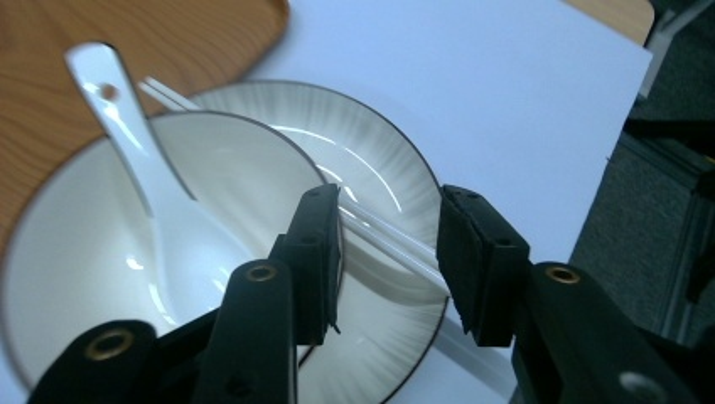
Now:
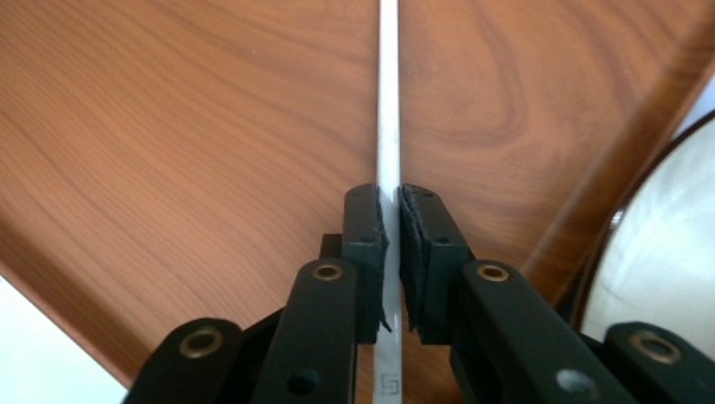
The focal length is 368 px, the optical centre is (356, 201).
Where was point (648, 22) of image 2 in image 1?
[216, 70]
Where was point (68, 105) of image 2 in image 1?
out of view
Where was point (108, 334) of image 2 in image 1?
out of view
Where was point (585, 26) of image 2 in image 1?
[181, 71]
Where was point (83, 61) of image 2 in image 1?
out of view
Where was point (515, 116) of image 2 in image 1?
hidden
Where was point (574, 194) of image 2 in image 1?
hidden
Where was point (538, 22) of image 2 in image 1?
[155, 69]
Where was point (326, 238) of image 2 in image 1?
on the gripper
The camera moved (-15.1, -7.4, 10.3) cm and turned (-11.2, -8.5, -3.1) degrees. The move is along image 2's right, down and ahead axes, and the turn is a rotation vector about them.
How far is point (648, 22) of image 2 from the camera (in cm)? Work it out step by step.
Match in image 1: (216, 70)
Lens distortion: small
Without the rotation = (216, 70) rotated by (11.2, 8.5, 3.1) degrees = (275, -17)
Parallax in x = 275 - 648 = -373 px
Pixels from centre = 275 - 356 = -81 px
Depth = (focal length * move right - pixels from centre * move ahead) / parallax = (368 * (-15.1) - (-81) * 10.3) / (-373) = (-5556.8 - (-834.3)) / (-373) = -4722.5 / (-373) = 12.7 cm
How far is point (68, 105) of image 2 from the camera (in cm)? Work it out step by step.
Match in image 1: out of view, so can't triangulate
Depth by eye: about 12.3 cm
